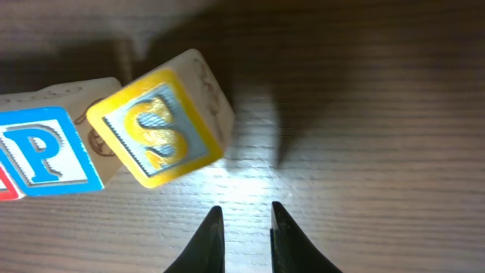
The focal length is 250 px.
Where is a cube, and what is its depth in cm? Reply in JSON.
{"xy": [162, 122], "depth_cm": 6.8}
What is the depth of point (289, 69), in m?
0.088
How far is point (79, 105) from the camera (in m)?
0.073
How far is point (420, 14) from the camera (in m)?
0.077
